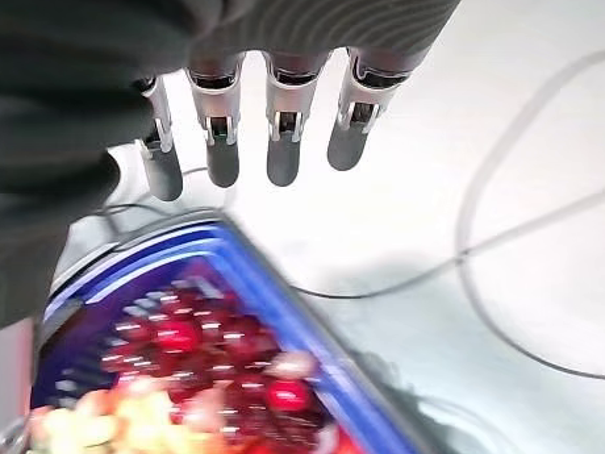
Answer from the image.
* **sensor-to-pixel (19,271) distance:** 5.5 centimetres.
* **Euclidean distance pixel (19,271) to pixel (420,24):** 9.0 centimetres.
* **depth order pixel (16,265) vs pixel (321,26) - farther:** Pixel (321,26).
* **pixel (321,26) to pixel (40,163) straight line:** 6.1 centimetres.
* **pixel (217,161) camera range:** 17.5 centimetres.
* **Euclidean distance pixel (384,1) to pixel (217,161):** 10.5 centimetres.
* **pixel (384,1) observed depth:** 8.4 centimetres.
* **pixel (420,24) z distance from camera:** 9.5 centimetres.
